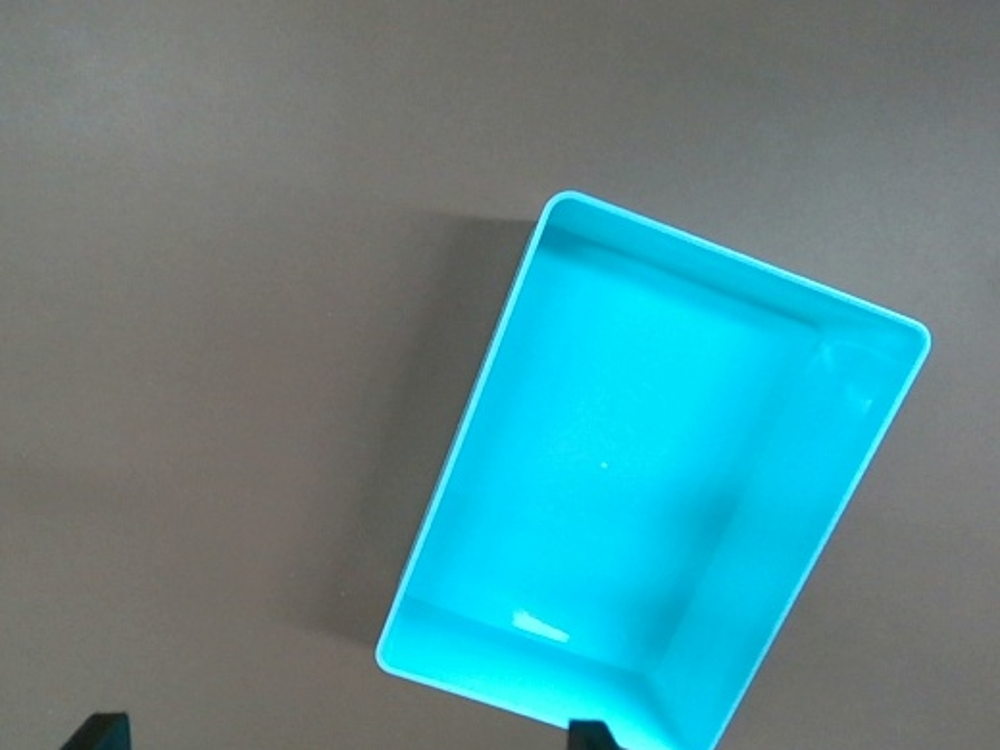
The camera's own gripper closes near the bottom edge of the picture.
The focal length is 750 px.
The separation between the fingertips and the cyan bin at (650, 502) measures 45 cm.
